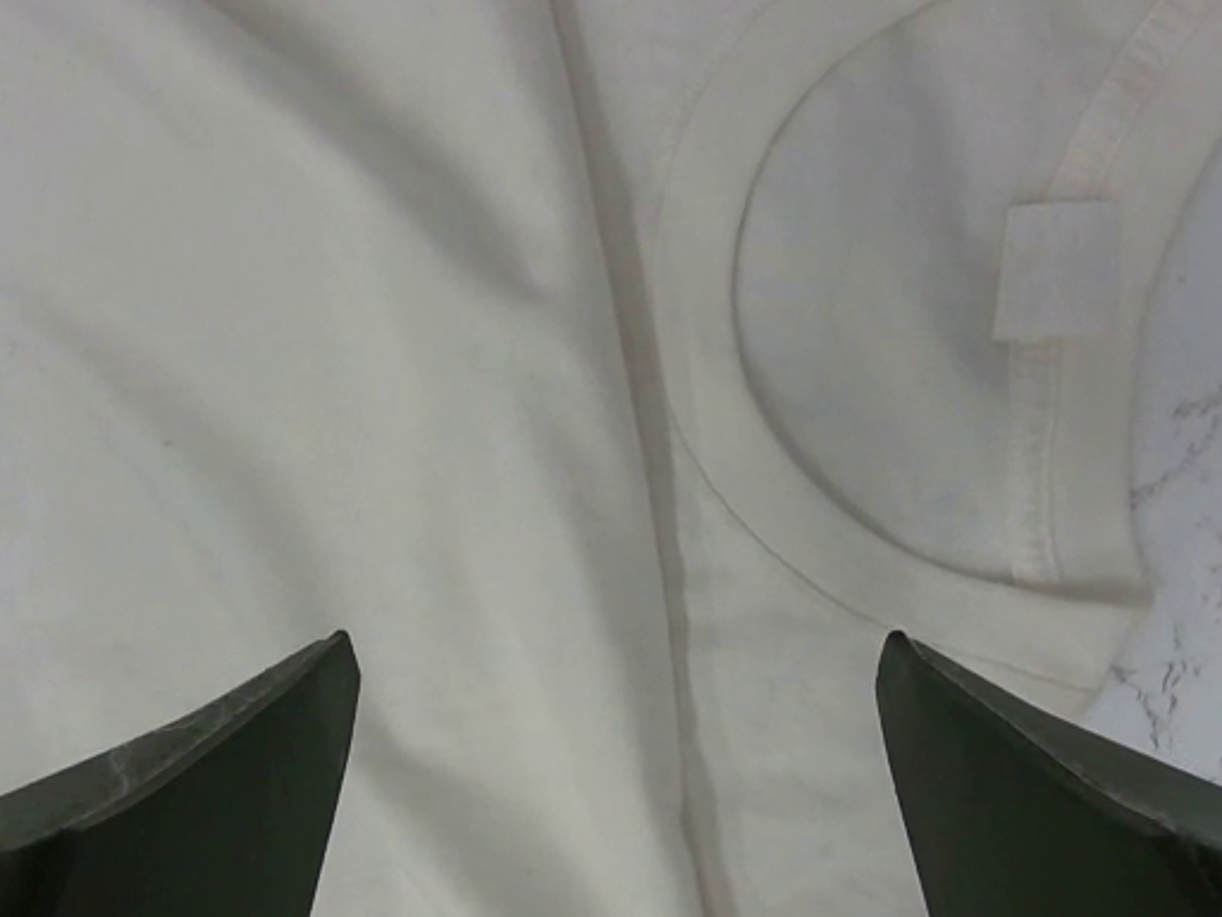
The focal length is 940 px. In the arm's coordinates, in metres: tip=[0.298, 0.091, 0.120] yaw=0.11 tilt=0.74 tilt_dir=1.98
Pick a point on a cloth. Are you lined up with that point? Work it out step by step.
Cloth: pixel (511, 321)
Going straight down, the gripper lands at: (722, 543)
Offset right in the picture ≈ -0.058 m
Offset up in the picture ≈ 0.060 m
Picture right, in the arm's axes = (cos(yaw), sin(yaw)) = (cos(0.11), sin(0.11)) = (0.994, 0.110)
Picture up, in the arm's axes = (-sin(yaw), cos(yaw)) = (-0.110, 0.994)
Move = offset right × picture right + offset up × picture up = -0.058 × (0.994, 0.110) + 0.060 × (-0.110, 0.994) = (-0.064, 0.053) m
Goal = tip + move = (0.298, 0.091) + (-0.064, 0.053) = (0.234, 0.144) m
Distance to move = √((-0.064)² + 0.053²) = 0.083 m
Lined up (within 0.02 m)? 0.083 ≥ 0.02, so no
